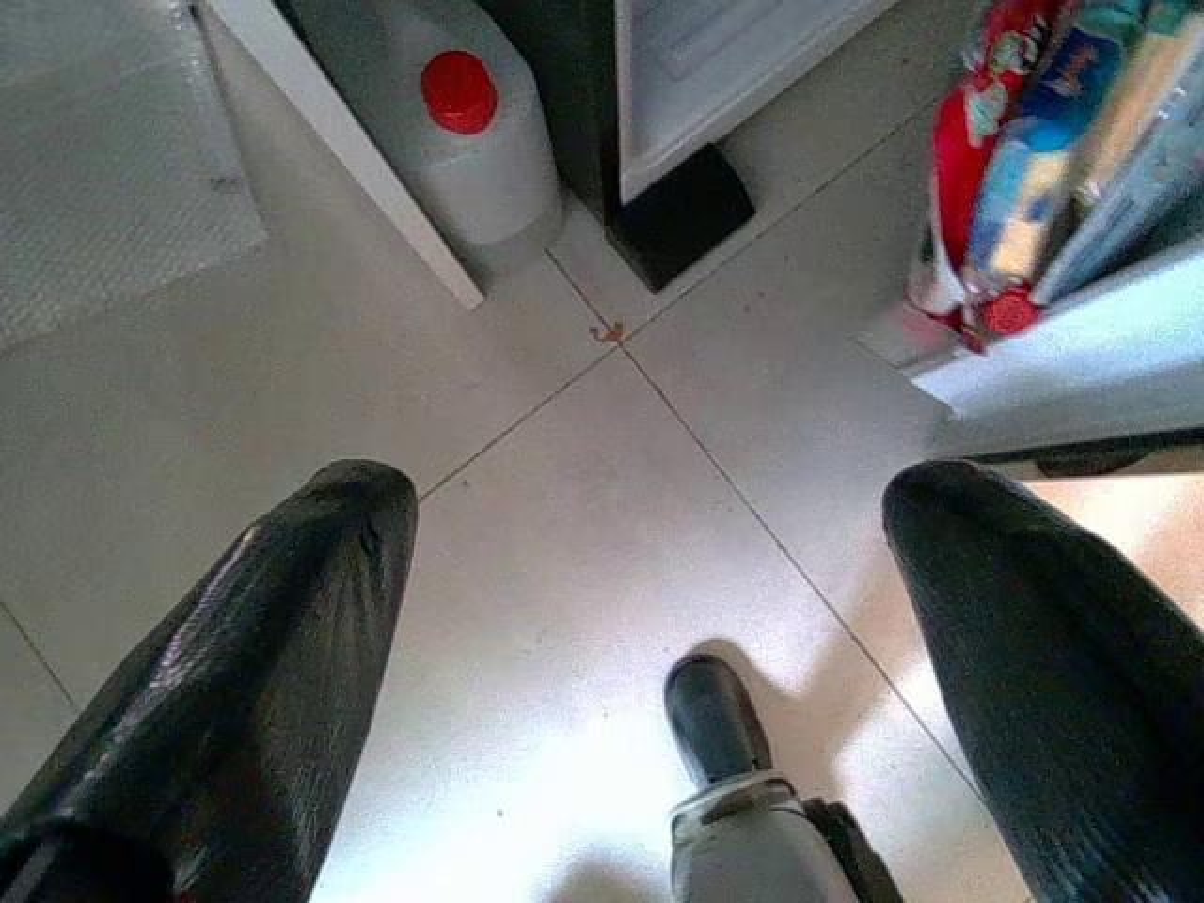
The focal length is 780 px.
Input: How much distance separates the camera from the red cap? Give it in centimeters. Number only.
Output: 46.1
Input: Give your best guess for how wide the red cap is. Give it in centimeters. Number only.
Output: 4.4
